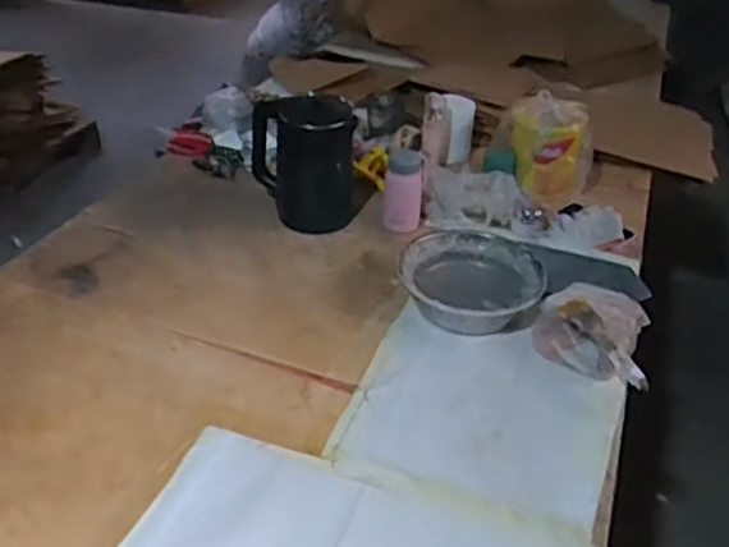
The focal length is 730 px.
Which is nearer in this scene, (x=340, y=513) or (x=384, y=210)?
(x=340, y=513)

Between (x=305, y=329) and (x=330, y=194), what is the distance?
0.323 meters

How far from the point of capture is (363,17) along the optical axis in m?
2.297

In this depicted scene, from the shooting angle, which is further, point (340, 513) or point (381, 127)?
point (381, 127)

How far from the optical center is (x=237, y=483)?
868mm

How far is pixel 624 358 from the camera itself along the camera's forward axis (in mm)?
1031

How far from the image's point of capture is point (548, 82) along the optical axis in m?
2.080

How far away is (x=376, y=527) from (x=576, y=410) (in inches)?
13.90

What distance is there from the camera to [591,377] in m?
1.058

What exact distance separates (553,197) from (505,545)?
2.728 feet

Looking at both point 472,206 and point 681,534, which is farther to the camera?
point 681,534

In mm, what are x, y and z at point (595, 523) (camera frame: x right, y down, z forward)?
(269, 292, 854)

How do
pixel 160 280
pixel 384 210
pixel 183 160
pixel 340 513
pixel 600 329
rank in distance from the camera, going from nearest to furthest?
pixel 340 513 → pixel 600 329 → pixel 160 280 → pixel 384 210 → pixel 183 160

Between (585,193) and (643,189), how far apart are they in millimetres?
134

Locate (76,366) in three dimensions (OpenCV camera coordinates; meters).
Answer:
(-0.410, 0.132, 1.041)

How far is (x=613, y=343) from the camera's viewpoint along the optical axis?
104.7 centimetres

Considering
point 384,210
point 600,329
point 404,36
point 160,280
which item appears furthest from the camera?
point 404,36

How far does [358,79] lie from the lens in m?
1.869

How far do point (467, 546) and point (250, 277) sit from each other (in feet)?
1.977

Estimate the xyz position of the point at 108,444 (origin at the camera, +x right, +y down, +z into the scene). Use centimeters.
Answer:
(-32.7, 21.8, 93.3)

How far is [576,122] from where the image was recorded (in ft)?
4.755

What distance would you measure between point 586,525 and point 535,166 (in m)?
0.817

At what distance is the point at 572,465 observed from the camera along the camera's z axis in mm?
931
